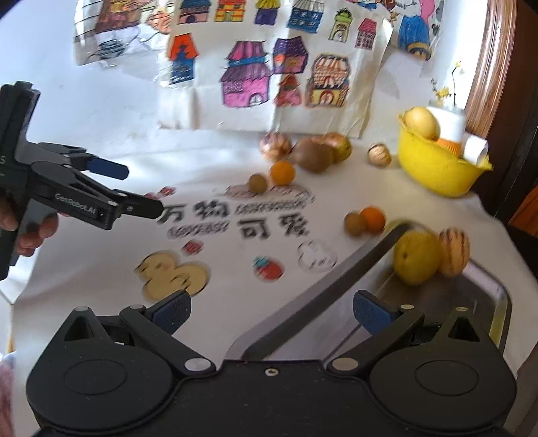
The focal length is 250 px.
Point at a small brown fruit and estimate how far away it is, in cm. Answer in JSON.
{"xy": [353, 222], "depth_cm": 28.2}
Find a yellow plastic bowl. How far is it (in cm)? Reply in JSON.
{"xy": [430, 164], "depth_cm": 35.3}
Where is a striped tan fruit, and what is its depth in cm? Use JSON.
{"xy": [453, 238], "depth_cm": 22.9}
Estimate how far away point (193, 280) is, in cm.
22.2
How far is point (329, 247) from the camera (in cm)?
27.3
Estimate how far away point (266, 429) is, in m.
0.037
